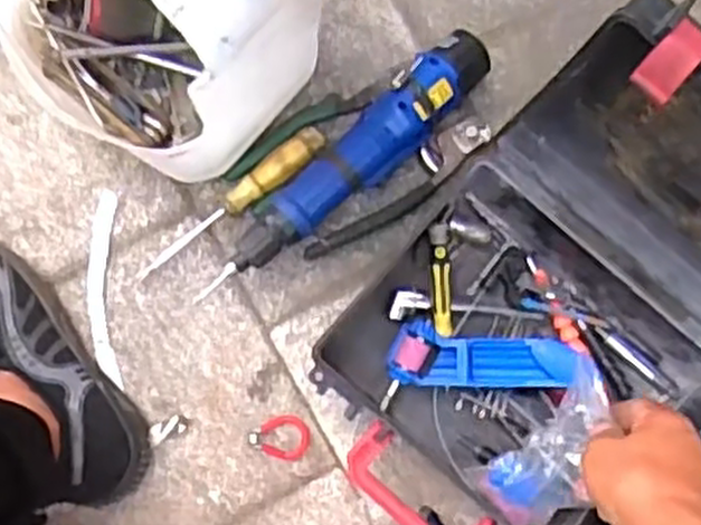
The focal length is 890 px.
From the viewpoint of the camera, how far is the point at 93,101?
0.720 m

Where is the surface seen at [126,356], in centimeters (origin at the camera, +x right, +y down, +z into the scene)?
(-18.6, 7.9, 73.9)

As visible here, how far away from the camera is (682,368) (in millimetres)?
770

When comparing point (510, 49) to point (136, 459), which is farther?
point (510, 49)

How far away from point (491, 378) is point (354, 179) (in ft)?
0.645

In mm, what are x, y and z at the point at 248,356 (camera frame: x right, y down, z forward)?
(-86, 80, 754)

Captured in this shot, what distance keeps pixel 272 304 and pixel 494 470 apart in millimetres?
229

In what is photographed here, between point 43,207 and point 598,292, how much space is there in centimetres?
47.3

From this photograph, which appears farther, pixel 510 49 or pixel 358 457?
pixel 510 49

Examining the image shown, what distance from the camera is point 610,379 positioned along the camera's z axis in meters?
0.767

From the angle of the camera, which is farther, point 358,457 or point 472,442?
point 472,442

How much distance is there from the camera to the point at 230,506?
0.737 metres

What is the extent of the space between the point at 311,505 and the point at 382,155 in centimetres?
29.7

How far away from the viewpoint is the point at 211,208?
76.3 centimetres

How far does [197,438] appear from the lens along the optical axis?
2.428ft

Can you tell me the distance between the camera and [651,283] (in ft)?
2.293

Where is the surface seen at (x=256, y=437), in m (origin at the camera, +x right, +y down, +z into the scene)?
(-0.079, 0.146, 0.745)

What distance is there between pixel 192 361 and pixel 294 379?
8.7 cm

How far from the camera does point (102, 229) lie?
74.8 cm

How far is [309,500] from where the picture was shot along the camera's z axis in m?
0.744

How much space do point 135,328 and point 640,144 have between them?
1.384ft
